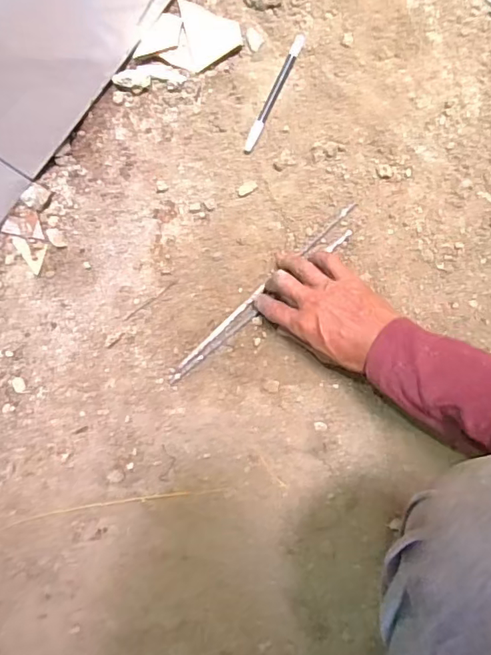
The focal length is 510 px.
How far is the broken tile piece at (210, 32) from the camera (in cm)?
63.8
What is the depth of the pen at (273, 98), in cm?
60.6
